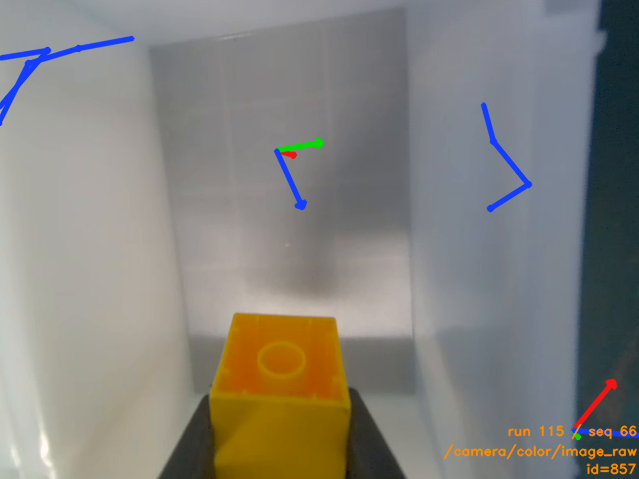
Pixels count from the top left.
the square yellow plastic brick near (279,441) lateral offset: right by 0.3cm
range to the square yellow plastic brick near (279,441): 7.7cm
